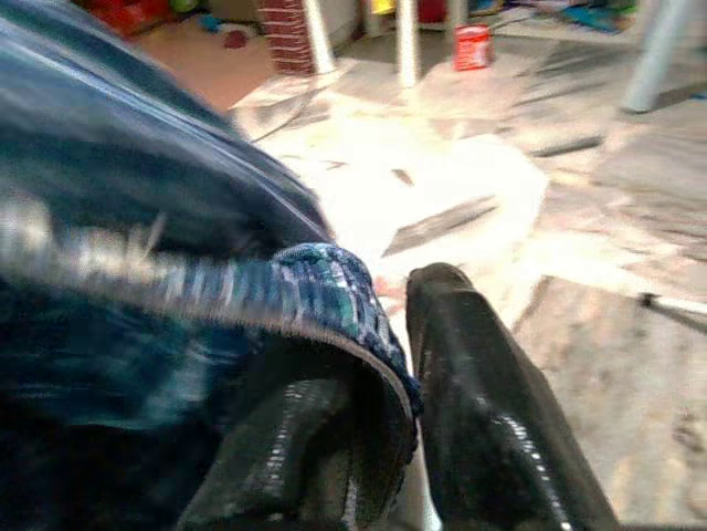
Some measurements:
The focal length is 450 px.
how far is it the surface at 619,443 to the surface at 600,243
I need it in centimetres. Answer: The distance of the surface at 619,443 from the surface at 600,243 is about 46cm.
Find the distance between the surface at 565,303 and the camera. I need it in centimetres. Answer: The distance between the lens and the surface at 565,303 is 95cm.
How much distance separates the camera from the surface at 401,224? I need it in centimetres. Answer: From where the picture was taken, the surface at 401,224 is about 118cm away.
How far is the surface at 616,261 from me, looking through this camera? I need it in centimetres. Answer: From the viewpoint of this photo, the surface at 616,261 is 100cm away.
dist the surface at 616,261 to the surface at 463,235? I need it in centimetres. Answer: The 3D distance between the surface at 616,261 and the surface at 463,235 comes to 34cm.
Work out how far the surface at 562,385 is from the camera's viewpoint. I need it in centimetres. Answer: The estimated depth of the surface at 562,385 from the camera is 84cm.
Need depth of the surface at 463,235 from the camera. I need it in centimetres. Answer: The camera depth at the surface at 463,235 is 112cm.
